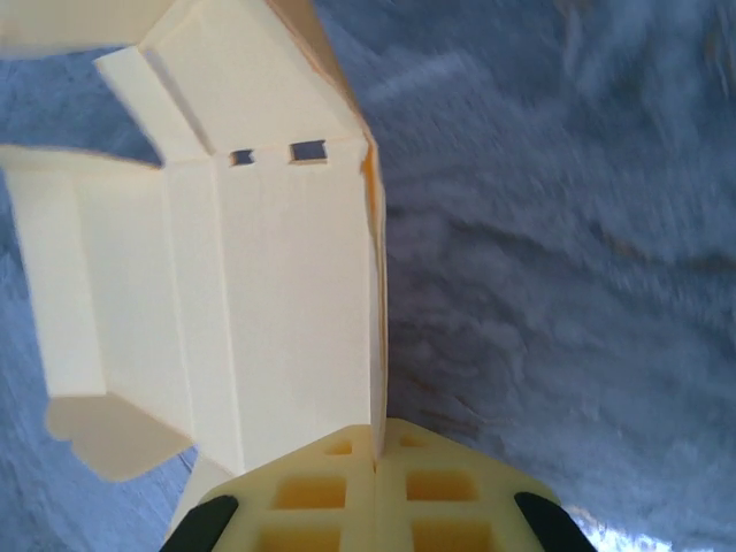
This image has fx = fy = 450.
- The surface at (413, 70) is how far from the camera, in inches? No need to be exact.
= 6
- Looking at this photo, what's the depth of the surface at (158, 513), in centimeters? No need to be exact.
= 27
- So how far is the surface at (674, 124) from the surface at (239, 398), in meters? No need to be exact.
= 0.17
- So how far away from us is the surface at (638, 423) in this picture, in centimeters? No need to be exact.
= 11
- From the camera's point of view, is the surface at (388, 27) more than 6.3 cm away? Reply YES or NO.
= YES
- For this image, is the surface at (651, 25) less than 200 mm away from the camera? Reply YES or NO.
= YES
